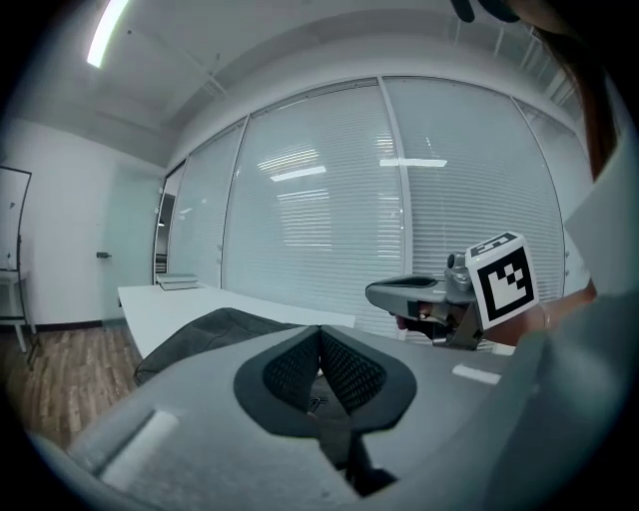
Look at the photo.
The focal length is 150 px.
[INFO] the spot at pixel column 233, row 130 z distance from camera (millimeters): 1111
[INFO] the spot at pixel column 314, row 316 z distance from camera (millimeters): 605
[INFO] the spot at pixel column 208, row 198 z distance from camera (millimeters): 1080
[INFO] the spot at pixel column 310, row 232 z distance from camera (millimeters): 745
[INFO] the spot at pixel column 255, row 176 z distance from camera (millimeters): 908
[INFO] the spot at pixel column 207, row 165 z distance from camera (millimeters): 1178
